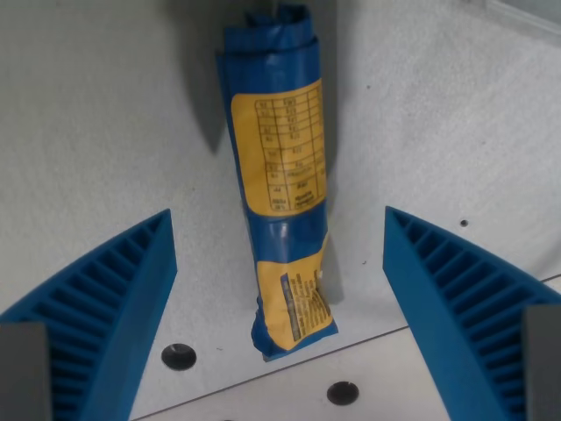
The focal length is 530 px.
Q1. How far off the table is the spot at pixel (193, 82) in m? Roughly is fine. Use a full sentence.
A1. Relative to the table, the height of the spot at pixel (193, 82) is 0.00 m.

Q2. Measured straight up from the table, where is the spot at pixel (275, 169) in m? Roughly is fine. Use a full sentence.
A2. The spot at pixel (275, 169) is 0.03 m above the table.

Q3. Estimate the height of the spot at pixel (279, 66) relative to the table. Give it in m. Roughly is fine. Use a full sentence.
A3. The spot at pixel (279, 66) is 0.03 m above the table.

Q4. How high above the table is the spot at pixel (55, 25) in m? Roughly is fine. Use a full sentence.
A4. Relative to the table, the height of the spot at pixel (55, 25) is 0.00 m.

